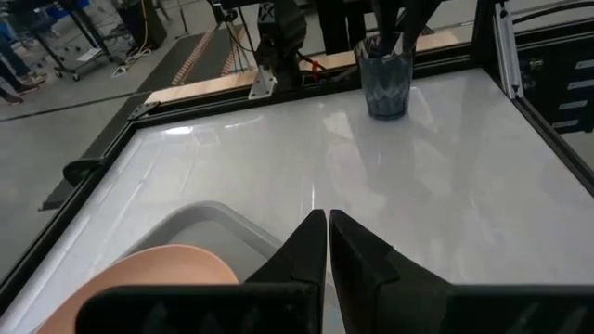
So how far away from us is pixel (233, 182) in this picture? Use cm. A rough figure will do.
51 cm
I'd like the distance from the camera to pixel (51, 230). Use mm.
502 mm
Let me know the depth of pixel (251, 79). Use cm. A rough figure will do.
73 cm
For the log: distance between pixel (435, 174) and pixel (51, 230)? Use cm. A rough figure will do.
62 cm
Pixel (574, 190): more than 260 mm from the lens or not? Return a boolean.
true
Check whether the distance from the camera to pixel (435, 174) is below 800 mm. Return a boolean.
true
